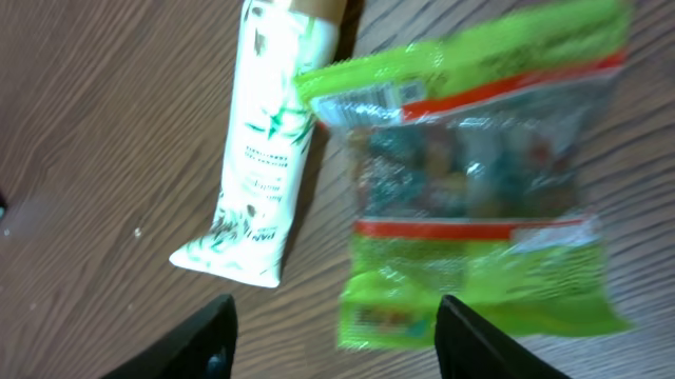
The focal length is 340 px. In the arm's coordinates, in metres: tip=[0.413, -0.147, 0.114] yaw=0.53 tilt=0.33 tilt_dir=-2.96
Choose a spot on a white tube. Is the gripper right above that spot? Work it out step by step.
White tube: pixel (287, 37)
Going straight down, the gripper lands at: (396, 186)
Offset right in the picture ~ -0.046 m
Offset up in the picture ~ 0.079 m
Picture right, in the arm's axes = (cos(yaw), sin(yaw)) = (cos(0.53), sin(0.53)) = (0.863, 0.506)
Picture up, in the arm's axes = (-sin(yaw), cos(yaw)) = (-0.506, 0.863)
Move = offset right * picture right + offset up * picture up = -0.046 * (0.863, 0.506) + 0.079 * (-0.506, 0.863) = (-0.080, 0.045) m
New position = tip + move = (0.413, -0.147) + (-0.080, 0.045) = (0.333, -0.102) m
Length of the move = sqrt((-0.080)**2 + 0.045**2) = 0.092 m
Lined up (within 0.02 m)? 0.092 >= 0.02, so no
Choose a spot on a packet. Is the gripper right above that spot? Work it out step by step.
Packet: pixel (490, 152)
Going straight down, the gripper lands at: (396, 186)
Offset right in the picture ~ 0.046 m
Offset up in the picture ~ 0.029 m
Picture right, in the arm's axes = (cos(yaw), sin(yaw)) = (cos(0.53), sin(0.53)) = (0.863, 0.506)
Picture up, in the arm's axes = (-sin(yaw), cos(yaw)) = (-0.506, 0.863)
Move = offset right * picture right + offset up * picture up = 0.046 * (0.863, 0.506) + 0.029 * (-0.506, 0.863) = (0.025, 0.048) m
New position = tip + move = (0.413, -0.147) + (0.025, 0.048) = (0.438, -0.099) m
Length of the move = sqrt(0.025**2 + 0.048**2) = 0.054 m
Lined up (within 0.02 m)? 0.054 >= 0.02, so no
